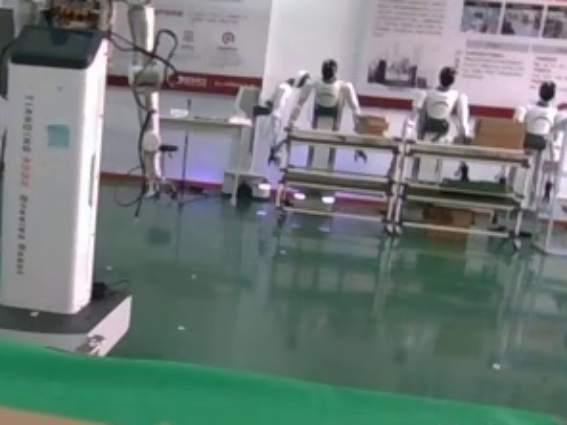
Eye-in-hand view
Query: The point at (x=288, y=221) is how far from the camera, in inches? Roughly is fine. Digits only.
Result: 233
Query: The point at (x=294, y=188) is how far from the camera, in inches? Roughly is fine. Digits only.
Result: 244
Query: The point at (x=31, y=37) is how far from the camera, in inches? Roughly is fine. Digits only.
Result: 96
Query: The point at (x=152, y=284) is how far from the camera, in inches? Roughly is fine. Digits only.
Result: 156
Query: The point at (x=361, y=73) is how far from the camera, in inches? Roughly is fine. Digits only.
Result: 258
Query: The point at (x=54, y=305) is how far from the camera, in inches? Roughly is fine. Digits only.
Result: 99
